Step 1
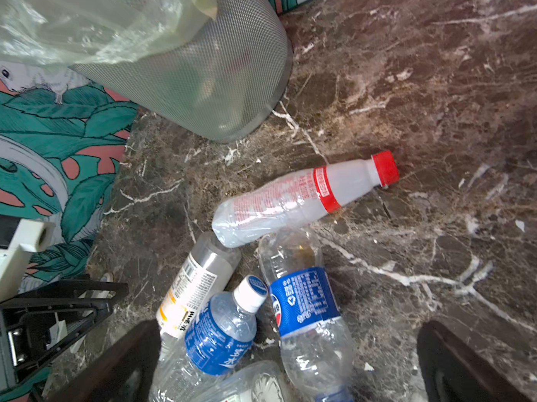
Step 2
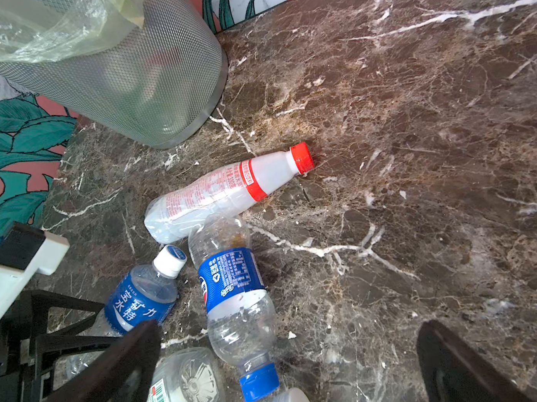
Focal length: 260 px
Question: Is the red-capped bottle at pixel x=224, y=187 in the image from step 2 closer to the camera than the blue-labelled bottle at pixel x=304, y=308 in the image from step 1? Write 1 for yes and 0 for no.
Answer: 0

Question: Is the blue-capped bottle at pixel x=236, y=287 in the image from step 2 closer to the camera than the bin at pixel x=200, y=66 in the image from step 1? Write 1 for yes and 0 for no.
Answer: 1

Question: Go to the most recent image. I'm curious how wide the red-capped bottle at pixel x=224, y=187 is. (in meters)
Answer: About 0.052 m

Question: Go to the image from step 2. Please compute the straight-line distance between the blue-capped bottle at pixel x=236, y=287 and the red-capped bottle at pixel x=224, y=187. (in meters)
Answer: About 0.100 m

